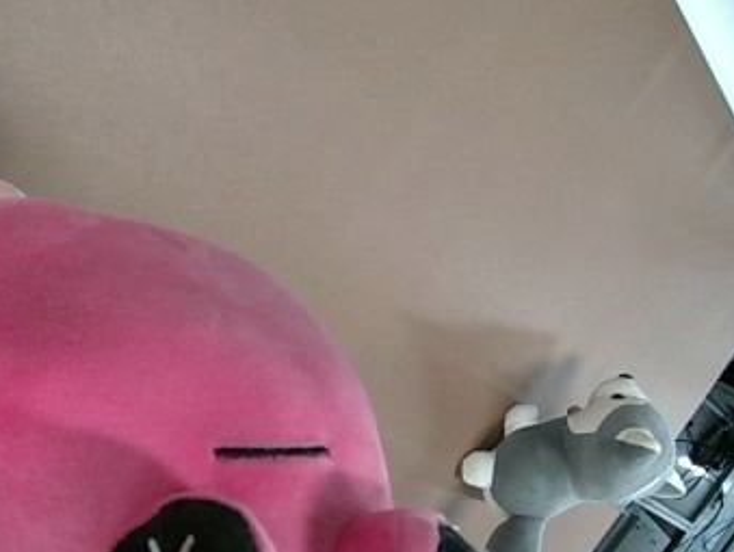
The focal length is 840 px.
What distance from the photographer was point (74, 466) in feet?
0.56

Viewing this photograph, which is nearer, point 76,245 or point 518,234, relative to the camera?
point 76,245

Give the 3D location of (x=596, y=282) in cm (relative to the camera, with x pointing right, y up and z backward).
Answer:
(24.3, -0.9, -94.2)

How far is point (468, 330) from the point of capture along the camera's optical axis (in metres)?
0.83

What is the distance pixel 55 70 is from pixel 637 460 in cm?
64.1

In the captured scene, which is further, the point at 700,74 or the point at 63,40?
the point at 700,74

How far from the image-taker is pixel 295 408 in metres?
0.19

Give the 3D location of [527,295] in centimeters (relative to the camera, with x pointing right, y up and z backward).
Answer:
(15.7, -2.1, -86.8)

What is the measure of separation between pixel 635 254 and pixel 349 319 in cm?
40.1

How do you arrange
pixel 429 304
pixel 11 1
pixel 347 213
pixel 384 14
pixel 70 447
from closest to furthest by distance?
pixel 70 447, pixel 11 1, pixel 384 14, pixel 347 213, pixel 429 304

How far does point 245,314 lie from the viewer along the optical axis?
0.650 ft

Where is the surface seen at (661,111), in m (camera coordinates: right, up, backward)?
(0.288, 0.160, -0.889)

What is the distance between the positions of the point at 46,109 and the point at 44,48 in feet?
0.11

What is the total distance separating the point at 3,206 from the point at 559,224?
2.321ft

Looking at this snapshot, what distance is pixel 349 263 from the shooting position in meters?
0.69

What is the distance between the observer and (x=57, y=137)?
1.615ft

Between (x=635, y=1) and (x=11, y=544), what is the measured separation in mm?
760

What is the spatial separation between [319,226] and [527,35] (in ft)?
0.78

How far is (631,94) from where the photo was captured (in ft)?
2.77

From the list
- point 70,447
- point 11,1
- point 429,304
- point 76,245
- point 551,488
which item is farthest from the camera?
point 551,488

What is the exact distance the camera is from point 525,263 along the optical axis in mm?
843

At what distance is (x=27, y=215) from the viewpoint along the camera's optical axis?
20.2cm

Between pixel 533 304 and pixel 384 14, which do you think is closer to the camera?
pixel 384 14
